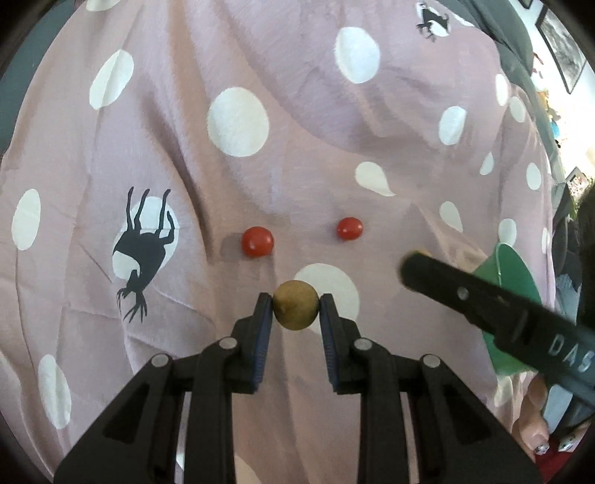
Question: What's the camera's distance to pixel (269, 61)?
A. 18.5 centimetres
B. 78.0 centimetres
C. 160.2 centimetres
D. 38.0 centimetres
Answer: A.

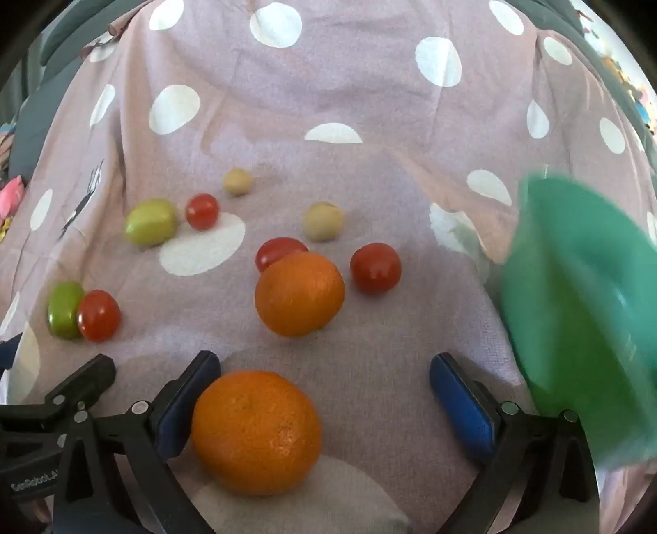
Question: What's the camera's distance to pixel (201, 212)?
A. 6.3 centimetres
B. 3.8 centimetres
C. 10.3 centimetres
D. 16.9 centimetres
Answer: D.

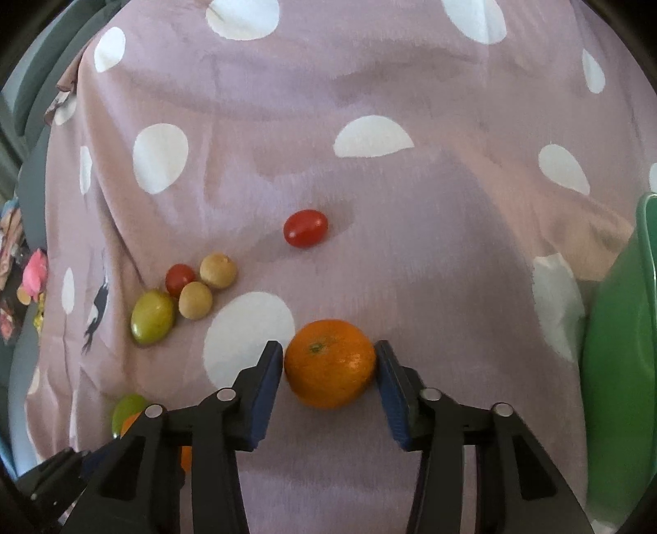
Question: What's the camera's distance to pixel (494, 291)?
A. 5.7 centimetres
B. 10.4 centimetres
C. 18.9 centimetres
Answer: B.

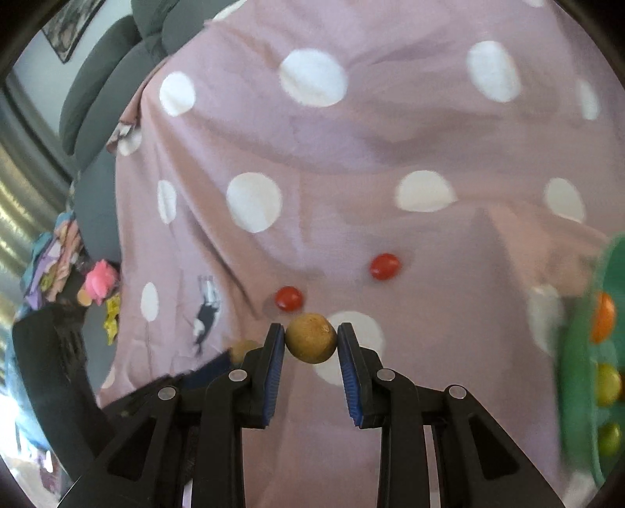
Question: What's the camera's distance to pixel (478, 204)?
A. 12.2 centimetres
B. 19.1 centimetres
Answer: B.

